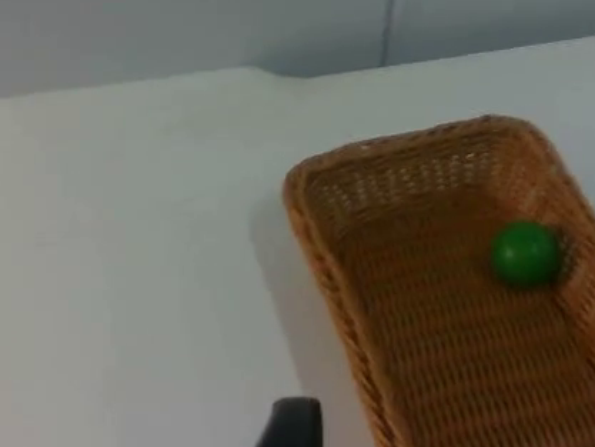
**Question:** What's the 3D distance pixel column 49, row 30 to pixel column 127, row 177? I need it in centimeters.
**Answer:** 14.6 centimeters

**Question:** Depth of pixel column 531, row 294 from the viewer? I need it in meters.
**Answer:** 0.596 meters

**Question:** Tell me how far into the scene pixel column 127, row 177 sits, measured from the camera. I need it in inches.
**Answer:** 27.3 inches

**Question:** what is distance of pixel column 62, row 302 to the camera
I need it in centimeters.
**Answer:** 60.6 centimeters

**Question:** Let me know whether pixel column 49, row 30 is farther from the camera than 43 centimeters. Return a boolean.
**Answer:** true

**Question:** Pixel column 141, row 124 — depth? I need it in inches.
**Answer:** 29.1 inches

